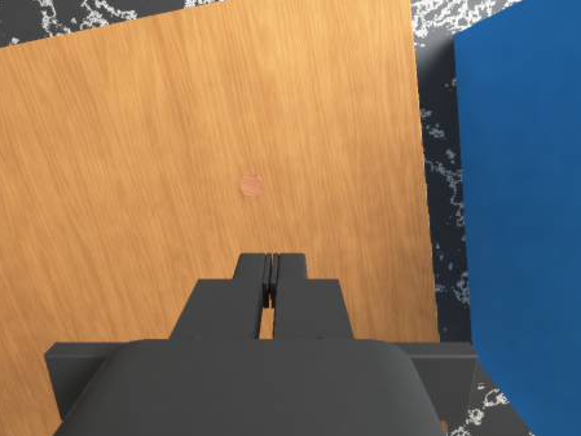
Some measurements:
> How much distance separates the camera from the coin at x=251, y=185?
14.8 in from the camera.
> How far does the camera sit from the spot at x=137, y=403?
About 2.8 in.
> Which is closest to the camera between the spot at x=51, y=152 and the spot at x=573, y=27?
Closer: the spot at x=51, y=152
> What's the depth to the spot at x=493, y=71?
I'd estimate 30.1 in.
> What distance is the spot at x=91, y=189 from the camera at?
Around 14.9 in.
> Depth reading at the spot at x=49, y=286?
About 16.3 in from the camera.
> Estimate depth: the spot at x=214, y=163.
The spot at x=214, y=163 sits about 14.6 in away.
